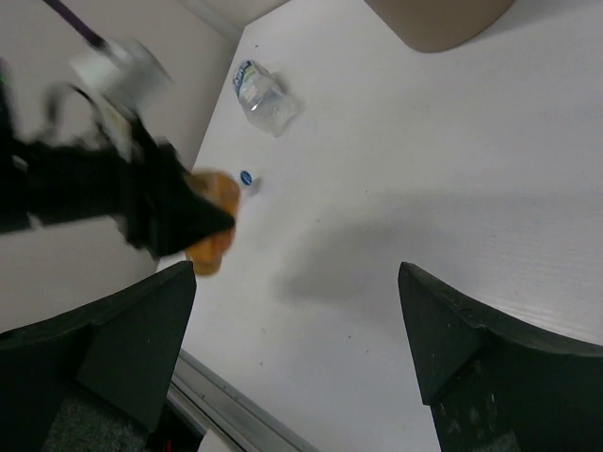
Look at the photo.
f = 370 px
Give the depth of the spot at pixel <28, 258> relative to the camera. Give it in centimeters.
around 66 cm
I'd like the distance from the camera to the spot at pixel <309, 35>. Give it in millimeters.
around 651 mm
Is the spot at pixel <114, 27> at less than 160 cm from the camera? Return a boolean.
true
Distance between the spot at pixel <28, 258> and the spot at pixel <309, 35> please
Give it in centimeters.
around 64 cm
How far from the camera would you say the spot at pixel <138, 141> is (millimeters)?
around 274 mm
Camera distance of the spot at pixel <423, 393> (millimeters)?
around 116 mm
